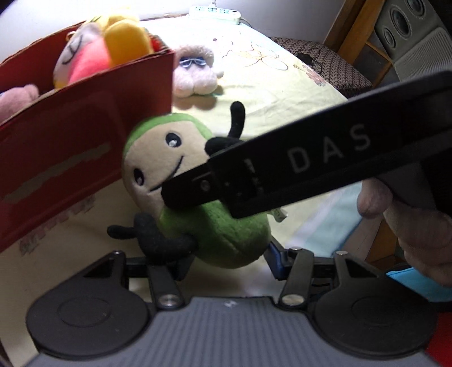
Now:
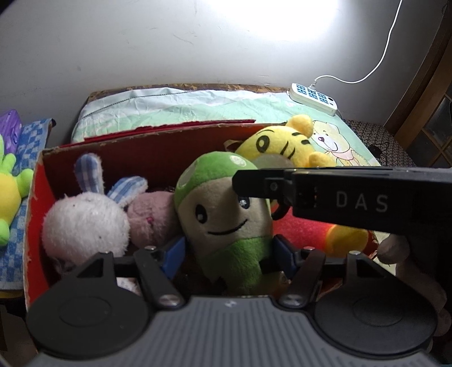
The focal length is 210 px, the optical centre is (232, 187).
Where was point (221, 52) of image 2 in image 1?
out of view
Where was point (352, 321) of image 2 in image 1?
on the gripper
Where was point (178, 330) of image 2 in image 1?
on the gripper
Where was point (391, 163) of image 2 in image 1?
[331, 73]
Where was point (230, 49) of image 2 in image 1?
out of view
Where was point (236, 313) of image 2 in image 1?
on the gripper
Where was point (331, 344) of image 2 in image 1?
on the gripper
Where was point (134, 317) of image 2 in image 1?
on the gripper
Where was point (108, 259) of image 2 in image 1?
on the gripper
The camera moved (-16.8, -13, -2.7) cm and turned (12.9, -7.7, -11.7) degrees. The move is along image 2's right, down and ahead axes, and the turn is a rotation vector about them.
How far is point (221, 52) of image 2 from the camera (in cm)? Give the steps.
In image 1: out of view, so can't triangulate
Estimated depth ≈ 54.2 cm
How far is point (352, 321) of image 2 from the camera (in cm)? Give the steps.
In image 1: it moves with the camera, so can't triangulate
Estimated depth ≈ 4.6 cm
